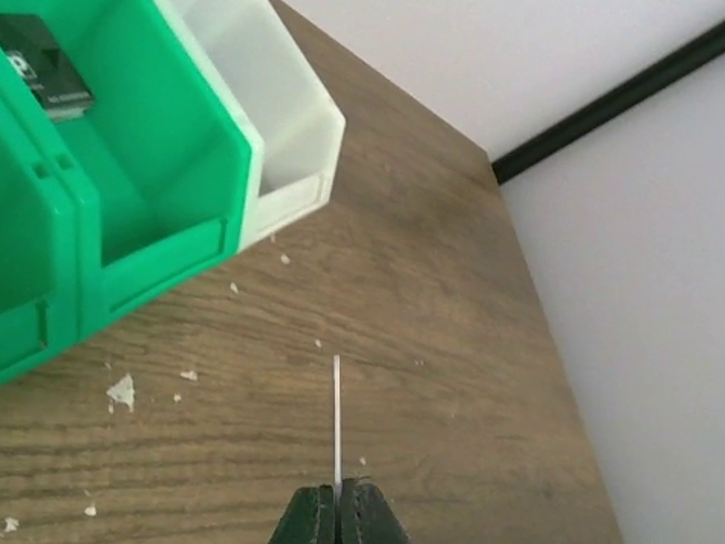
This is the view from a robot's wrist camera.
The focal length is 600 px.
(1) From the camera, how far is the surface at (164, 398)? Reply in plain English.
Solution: The depth is 303 mm.
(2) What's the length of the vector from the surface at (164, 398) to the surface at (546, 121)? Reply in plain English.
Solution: I'd say 760 mm.
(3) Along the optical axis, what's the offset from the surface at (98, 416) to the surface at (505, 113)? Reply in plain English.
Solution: The surface at (505, 113) is farther by 597 mm.
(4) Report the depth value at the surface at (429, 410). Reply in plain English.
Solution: It's 490 mm away.
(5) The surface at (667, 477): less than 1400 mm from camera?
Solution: Yep
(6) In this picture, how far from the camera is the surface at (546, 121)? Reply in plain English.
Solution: That's 901 mm.
